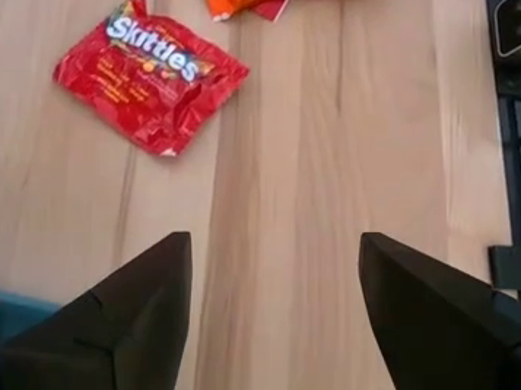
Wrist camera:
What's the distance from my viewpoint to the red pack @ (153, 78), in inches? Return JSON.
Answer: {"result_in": 10.2}
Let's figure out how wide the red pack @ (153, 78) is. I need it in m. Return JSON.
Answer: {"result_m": 0.081}
